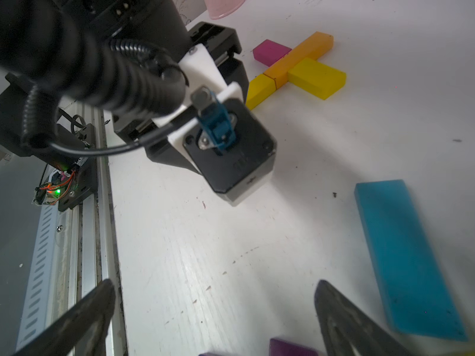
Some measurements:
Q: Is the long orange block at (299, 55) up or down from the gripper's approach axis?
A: Go up.
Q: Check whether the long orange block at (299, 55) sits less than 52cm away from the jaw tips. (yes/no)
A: Yes
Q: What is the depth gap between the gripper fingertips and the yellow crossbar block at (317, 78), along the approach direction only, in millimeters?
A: 192mm more.
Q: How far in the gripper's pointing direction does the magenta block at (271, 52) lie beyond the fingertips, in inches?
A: Roughly 11.0in ahead of the tips.
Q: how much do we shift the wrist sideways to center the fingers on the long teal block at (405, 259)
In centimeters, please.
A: Estimate: 12.2cm right.
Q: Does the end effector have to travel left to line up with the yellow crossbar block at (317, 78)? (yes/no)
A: No
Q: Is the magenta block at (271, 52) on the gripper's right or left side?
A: Going by the photo, right.
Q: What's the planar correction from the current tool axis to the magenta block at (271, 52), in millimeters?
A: Move 89mm right and 110mm up.
